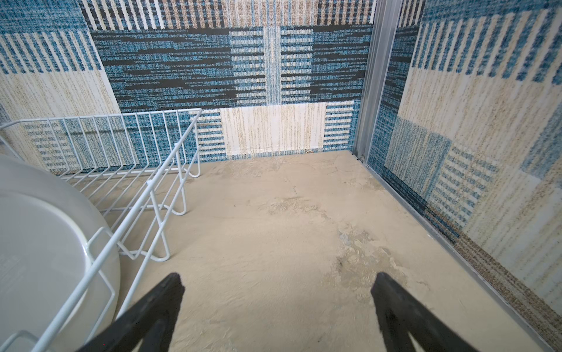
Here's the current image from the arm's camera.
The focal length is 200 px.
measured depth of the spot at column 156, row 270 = 241 mm
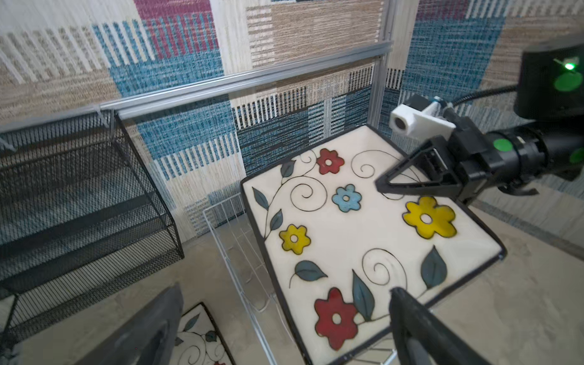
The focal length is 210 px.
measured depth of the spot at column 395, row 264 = 211 mm
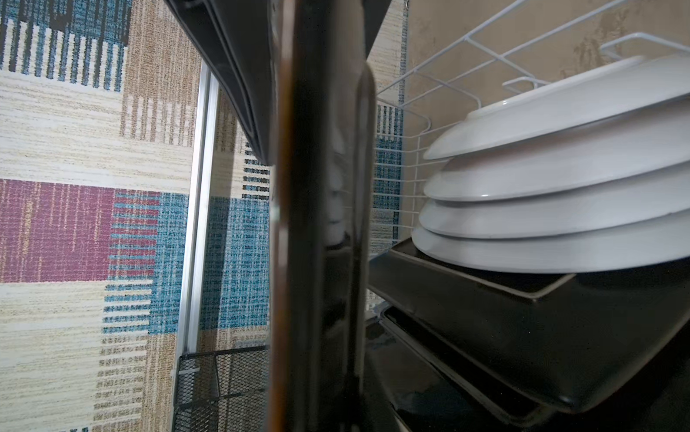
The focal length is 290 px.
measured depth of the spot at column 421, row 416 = 183 mm
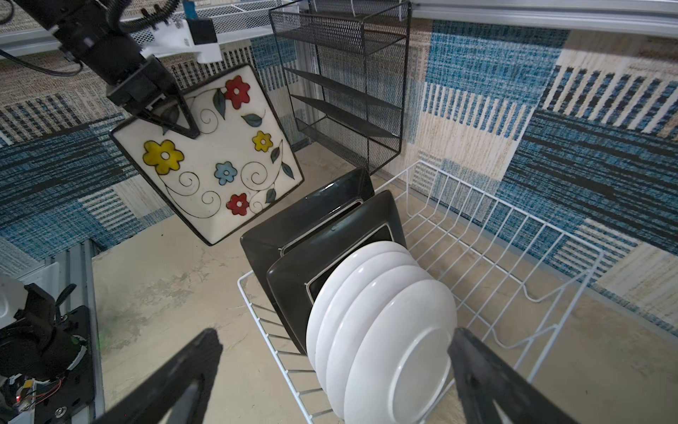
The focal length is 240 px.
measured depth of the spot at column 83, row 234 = 613 mm
